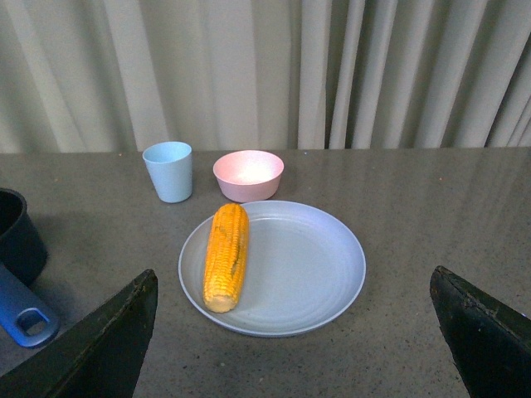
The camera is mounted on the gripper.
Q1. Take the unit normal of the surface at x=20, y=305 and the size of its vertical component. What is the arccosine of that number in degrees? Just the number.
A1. 6

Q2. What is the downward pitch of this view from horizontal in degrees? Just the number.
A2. 33

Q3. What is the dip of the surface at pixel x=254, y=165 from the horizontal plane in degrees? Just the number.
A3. 58

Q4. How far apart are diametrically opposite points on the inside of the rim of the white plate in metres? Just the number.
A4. 0.212

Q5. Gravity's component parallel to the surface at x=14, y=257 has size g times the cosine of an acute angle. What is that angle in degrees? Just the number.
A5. 5

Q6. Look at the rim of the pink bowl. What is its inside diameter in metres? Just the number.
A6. 0.107

